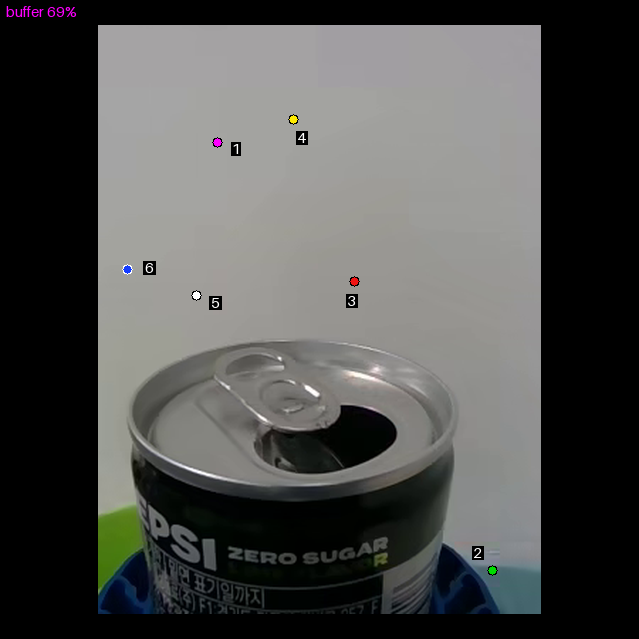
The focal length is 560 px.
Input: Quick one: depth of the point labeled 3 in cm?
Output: 32.3
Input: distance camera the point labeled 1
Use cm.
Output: 35.6
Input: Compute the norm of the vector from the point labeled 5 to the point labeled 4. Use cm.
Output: 14.0
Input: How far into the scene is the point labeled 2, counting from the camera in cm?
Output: 28.8
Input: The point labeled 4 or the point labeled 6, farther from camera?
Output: point labeled 6
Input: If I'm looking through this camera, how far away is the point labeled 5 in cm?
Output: 39.7
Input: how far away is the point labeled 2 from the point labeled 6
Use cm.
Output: 32.9
